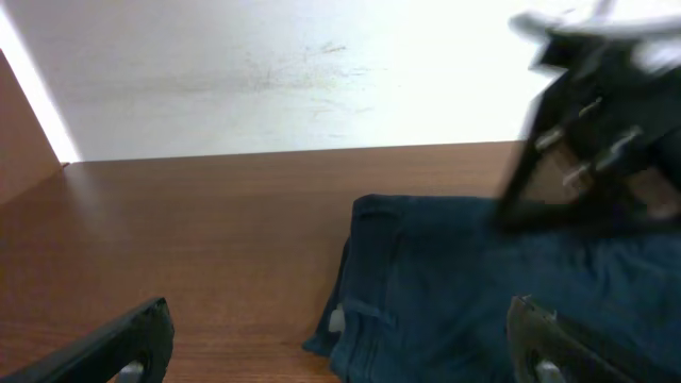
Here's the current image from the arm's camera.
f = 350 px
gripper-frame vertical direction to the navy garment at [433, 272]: down
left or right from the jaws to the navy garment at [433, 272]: right
